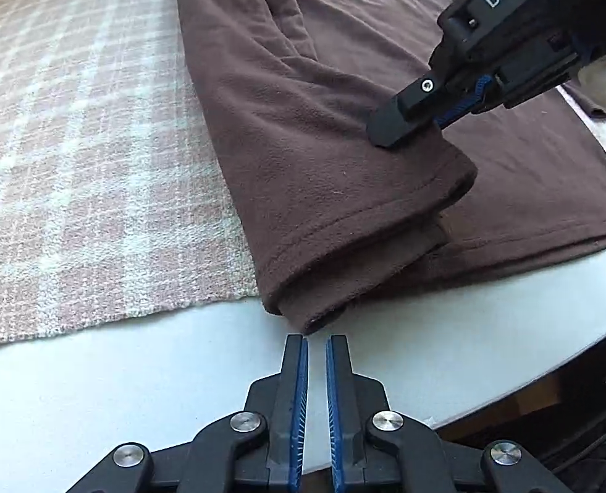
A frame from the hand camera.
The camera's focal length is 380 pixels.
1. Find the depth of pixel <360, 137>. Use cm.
18 centimetres
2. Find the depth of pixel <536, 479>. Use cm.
5 centimetres
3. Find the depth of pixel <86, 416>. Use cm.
14 centimetres
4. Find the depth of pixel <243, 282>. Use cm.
19 centimetres
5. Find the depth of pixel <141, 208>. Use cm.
20 centimetres
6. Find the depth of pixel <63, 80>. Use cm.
25 centimetres
